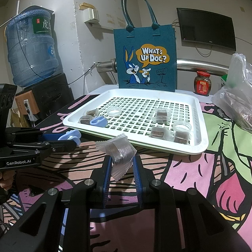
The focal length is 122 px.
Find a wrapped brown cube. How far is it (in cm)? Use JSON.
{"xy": [121, 151], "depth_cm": 12.0}
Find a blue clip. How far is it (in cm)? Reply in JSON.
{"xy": [98, 121], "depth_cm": 26.4}
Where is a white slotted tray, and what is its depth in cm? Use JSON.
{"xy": [198, 118], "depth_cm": 22.7}
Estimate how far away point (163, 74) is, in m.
0.439
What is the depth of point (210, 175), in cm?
14.5
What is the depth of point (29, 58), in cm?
34.5
